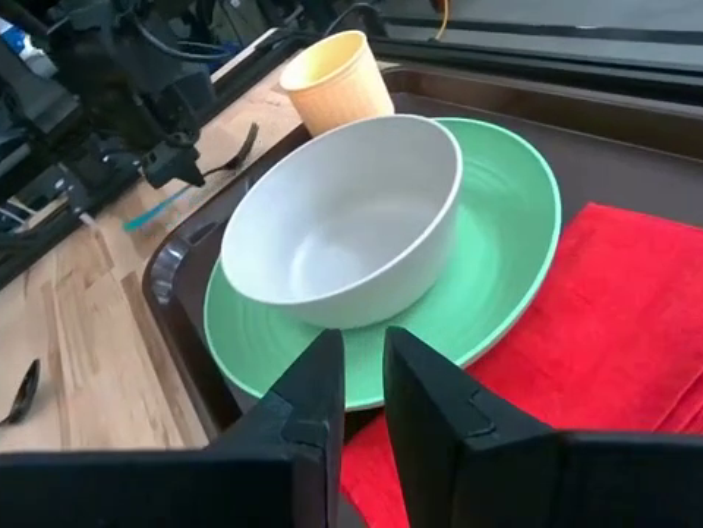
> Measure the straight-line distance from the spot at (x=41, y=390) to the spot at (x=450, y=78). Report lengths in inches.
19.5
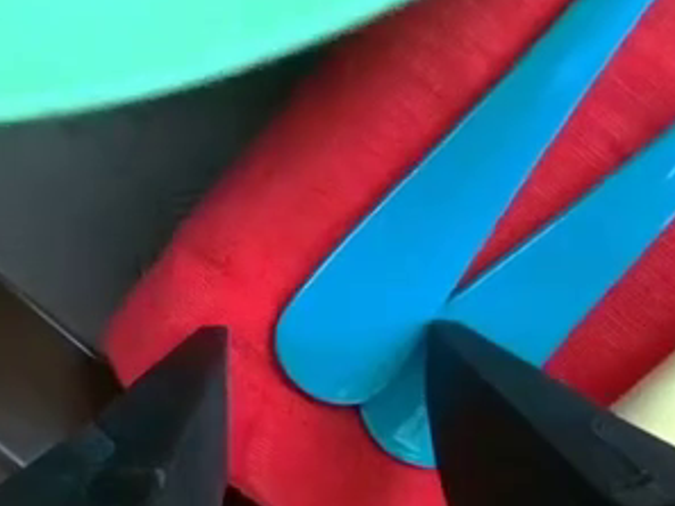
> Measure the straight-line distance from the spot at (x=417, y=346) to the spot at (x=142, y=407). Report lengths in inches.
1.7
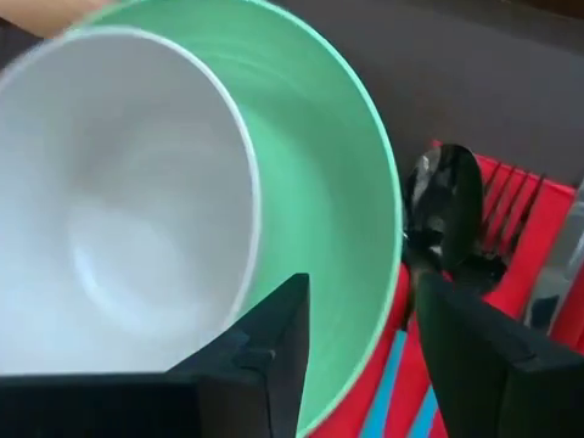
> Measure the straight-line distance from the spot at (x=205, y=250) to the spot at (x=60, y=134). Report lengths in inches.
3.8
